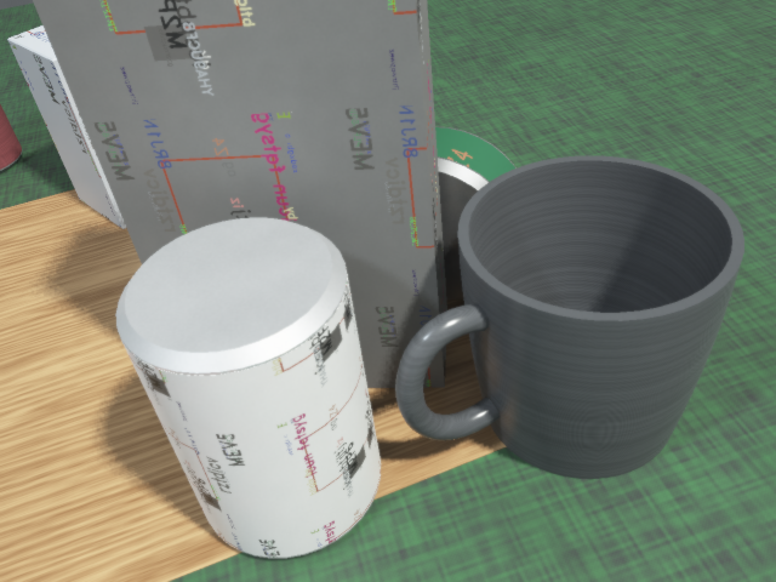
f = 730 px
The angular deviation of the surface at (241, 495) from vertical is 0°.
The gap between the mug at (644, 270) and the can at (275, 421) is 1 cm.
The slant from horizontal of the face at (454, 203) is 90°.
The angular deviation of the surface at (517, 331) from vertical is 2°.
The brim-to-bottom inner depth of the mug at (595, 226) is 9 cm.
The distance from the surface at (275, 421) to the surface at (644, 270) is 17 cm.
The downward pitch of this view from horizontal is 41°.
